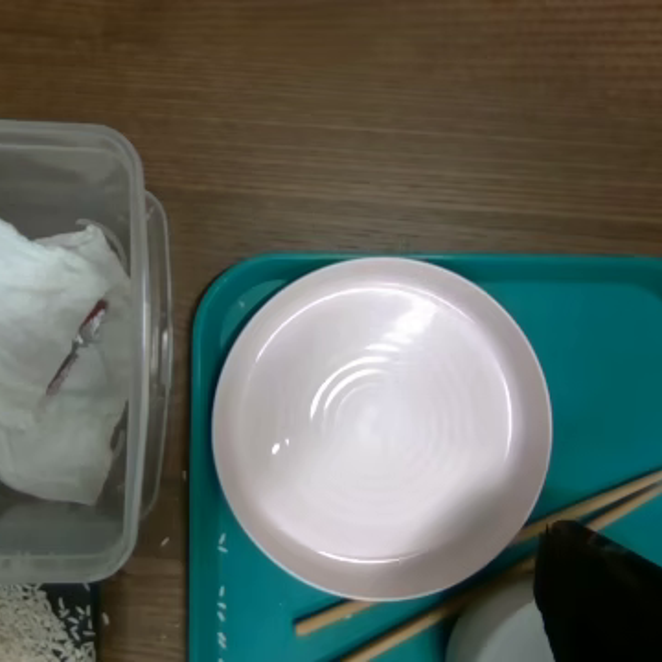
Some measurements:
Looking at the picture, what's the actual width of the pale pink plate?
about 18.6 cm
